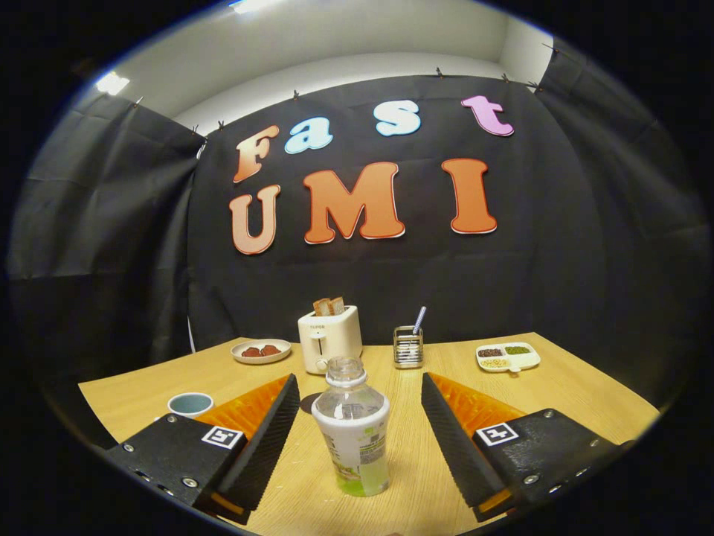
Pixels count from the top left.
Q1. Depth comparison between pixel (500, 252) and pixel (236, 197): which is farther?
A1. Pixel (236, 197)

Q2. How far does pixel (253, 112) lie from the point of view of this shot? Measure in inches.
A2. Approximately 44.3 in

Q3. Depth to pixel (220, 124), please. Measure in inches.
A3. Approximately 49.3 in

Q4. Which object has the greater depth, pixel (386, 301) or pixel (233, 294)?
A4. Pixel (233, 294)

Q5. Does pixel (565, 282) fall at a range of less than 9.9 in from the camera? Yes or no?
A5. No

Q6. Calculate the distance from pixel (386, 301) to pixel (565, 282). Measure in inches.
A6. Approximately 23.9 in

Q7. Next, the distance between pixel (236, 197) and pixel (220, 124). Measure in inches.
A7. Approximately 37.3 in

